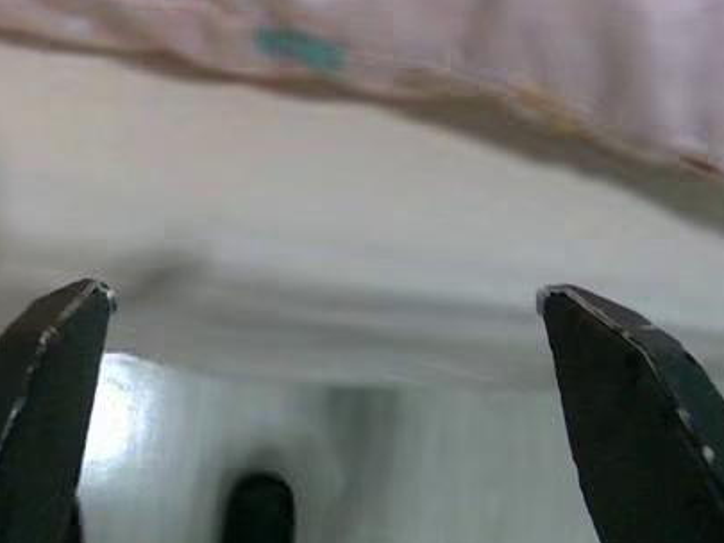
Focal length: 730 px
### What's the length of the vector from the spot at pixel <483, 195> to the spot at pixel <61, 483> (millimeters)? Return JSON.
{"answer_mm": 210}

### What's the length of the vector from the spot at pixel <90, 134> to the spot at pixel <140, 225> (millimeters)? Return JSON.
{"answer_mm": 41}

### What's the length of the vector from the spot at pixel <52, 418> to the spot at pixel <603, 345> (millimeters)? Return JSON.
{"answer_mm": 69}

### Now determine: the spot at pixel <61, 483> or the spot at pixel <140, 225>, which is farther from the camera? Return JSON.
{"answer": "spot at pixel <140, 225>"}

